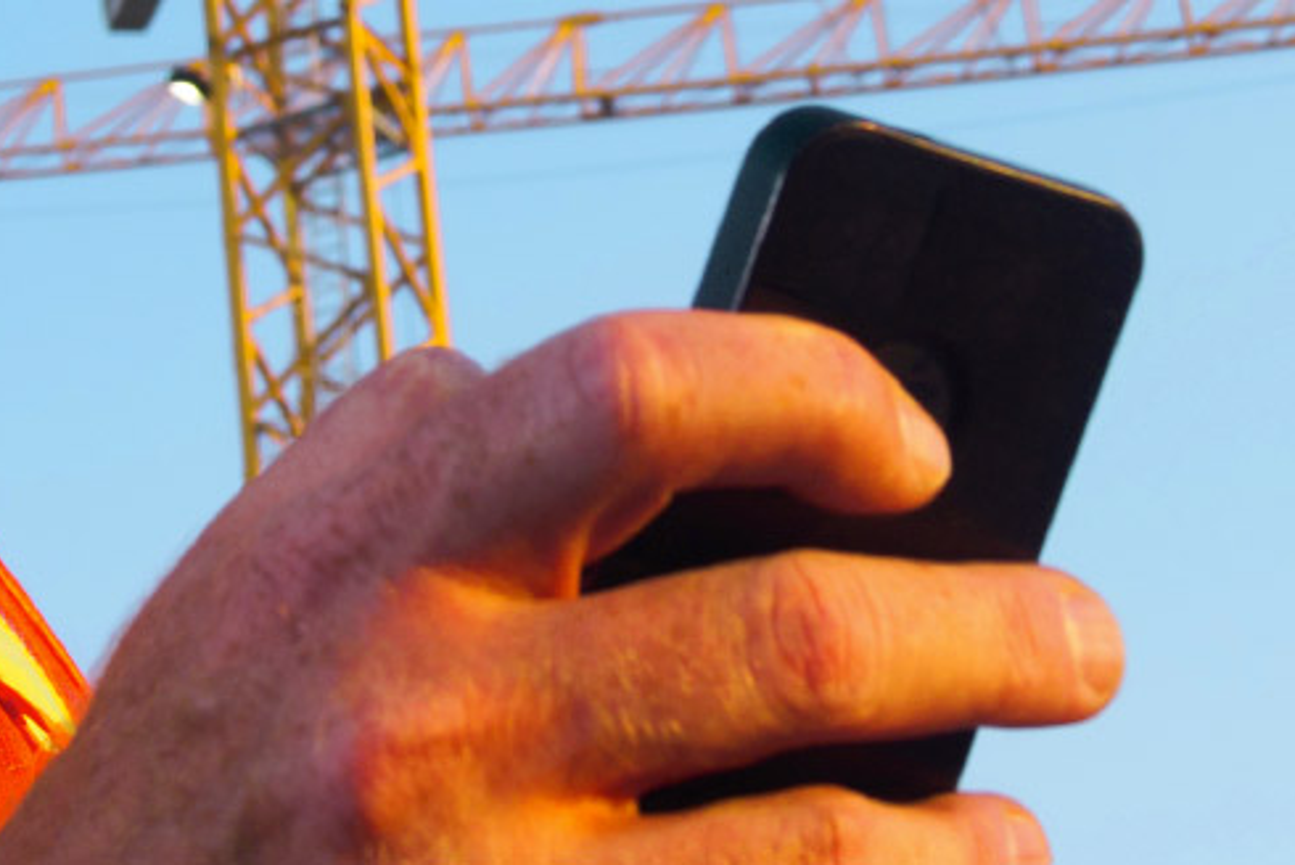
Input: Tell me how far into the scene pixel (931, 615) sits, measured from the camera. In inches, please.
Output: Its depth is about 36.6 inches.
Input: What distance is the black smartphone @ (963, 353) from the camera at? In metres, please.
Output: I'd say 0.983 metres.
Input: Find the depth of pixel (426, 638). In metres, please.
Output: Its depth is about 0.924 metres.
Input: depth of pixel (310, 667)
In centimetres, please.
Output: It's about 94.8 centimetres away.
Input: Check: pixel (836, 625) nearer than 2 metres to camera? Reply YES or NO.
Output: YES
